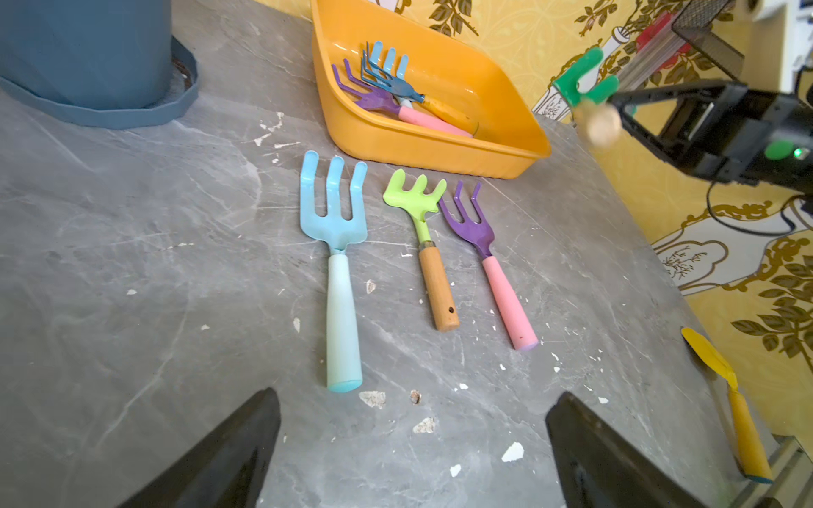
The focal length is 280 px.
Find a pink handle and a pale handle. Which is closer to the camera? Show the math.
Pink handle: pixel (521, 332), depth ≈ 29.8 cm
Pale handle: pixel (343, 330), depth ≈ 21.7 cm
Depths: 21.7 < 29.8
Closer to the camera: pale handle
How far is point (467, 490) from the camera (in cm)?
22.1
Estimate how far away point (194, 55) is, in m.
0.312
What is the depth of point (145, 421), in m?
0.164
